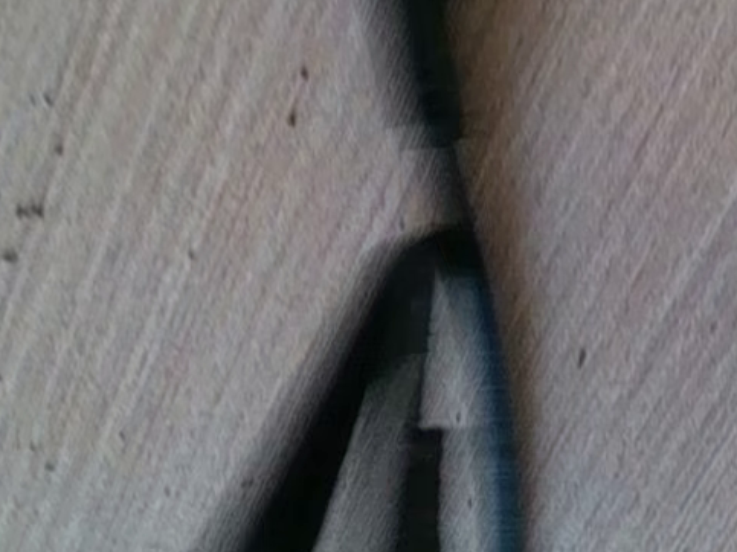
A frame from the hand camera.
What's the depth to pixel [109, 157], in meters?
Approx. 0.14 m.
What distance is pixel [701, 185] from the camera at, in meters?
Approx. 0.13 m.
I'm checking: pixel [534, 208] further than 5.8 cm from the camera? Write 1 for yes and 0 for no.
1
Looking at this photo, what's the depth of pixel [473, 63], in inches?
Approx. 5 in.
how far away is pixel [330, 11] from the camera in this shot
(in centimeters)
Approx. 13 cm.
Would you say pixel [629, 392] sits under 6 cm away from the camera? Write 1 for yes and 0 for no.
0
